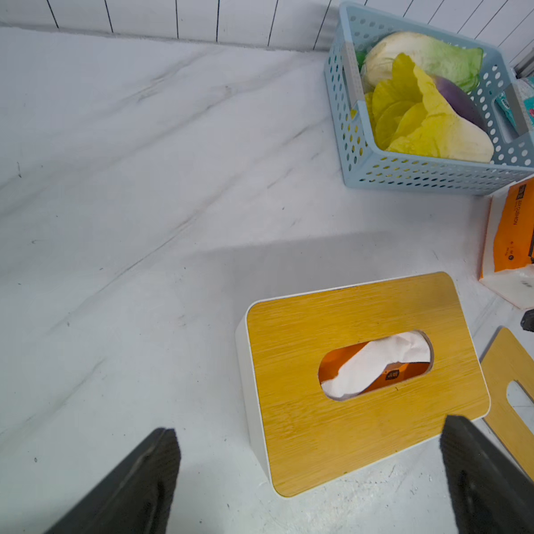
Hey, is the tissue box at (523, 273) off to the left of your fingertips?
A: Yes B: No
B
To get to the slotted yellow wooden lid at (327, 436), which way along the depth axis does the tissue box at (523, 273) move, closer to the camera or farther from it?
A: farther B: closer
B
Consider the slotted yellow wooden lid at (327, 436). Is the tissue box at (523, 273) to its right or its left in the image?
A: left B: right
B
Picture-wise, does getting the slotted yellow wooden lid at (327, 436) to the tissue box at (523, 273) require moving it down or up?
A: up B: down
A
